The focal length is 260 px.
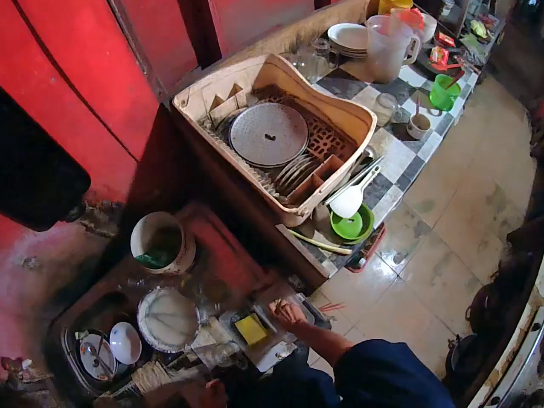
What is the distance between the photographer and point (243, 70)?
700 mm

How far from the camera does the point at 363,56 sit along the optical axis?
0.783m

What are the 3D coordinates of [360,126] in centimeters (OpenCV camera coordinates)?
(22.8, -19.7, 62.7)

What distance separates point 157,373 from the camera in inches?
27.19

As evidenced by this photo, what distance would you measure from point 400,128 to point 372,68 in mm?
249

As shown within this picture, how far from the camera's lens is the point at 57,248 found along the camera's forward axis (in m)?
0.642

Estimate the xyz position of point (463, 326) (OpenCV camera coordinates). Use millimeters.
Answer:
(1180, 766, 1170)

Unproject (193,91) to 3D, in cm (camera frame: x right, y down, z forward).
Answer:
(-21.2, -30.5, 65.0)

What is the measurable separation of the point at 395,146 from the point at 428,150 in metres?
0.119

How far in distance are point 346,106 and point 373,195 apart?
246 mm

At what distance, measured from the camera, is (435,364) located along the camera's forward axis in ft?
3.583

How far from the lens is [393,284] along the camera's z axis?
1353 millimetres

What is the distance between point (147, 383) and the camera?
2.196 ft

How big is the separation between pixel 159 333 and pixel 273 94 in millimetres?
864

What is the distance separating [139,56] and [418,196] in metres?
1.578

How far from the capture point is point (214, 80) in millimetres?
669

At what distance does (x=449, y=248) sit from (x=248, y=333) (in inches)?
56.63

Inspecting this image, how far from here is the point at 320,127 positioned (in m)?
0.723
